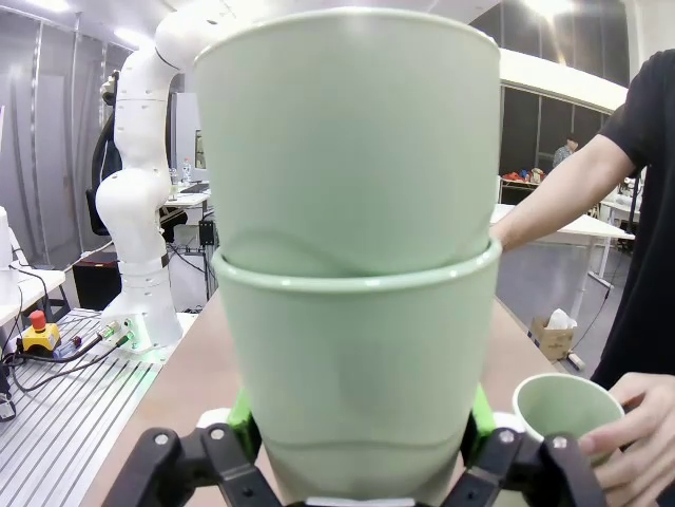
Prompt: How far is the single cup at (564, 413) to the spot at (100, 250)?
Response: 2.83 m.

Prompt: Checking: how far is the spot at (398, 270) from my camera right now?
Response: 0.07 m.

Prompt: Tell me which of the spot at (27, 119) and the single cup at (564, 413) sits nearer to the lens.
Response: The single cup at (564, 413).

Prompt: Find the depth of the spot at (305, 415).
Response: 0.09 m.

Prompt: Tell which is farther away: the spot at (215, 152) or the spot at (100, 250).
Response: The spot at (100, 250).

Prompt: What depth would a depth sensor at the camera report for the spot at (38, 205)?
Response: 2.79 m.

